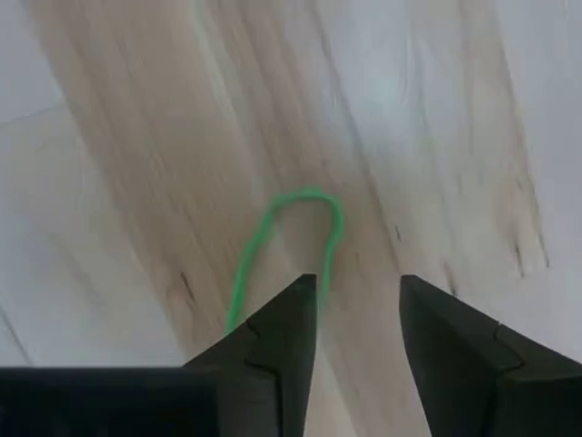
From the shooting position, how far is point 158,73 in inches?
4.63

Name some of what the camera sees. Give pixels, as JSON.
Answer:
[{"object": "green band", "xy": [283, 248]}]

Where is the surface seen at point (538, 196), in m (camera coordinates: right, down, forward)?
(0.087, -0.008, 0.131)

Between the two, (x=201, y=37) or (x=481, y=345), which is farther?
(x=201, y=37)

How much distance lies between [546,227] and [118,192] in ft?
0.472

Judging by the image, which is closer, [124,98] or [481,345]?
[481,345]

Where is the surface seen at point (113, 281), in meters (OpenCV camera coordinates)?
(-0.055, 0.020, 0.128)

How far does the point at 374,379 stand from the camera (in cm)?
14.0

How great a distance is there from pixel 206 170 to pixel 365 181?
0.050 metres

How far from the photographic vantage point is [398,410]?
142mm

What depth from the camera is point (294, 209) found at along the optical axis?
5.00 inches

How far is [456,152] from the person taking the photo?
126 millimetres

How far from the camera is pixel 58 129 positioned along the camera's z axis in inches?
4.68

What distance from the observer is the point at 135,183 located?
4.84 inches

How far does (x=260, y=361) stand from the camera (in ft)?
0.199

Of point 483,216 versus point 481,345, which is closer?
point 481,345

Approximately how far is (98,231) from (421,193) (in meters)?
0.103
